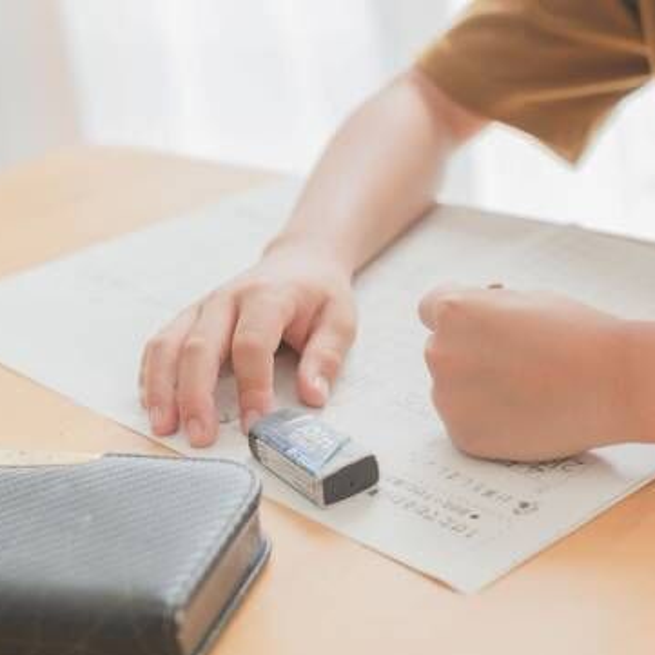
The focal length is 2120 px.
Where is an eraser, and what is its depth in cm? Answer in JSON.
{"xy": [312, 456], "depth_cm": 78.4}
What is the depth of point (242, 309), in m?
0.891
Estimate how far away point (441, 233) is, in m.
1.018
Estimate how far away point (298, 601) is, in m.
0.731
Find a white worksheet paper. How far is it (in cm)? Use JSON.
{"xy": [380, 371], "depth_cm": 87.2}
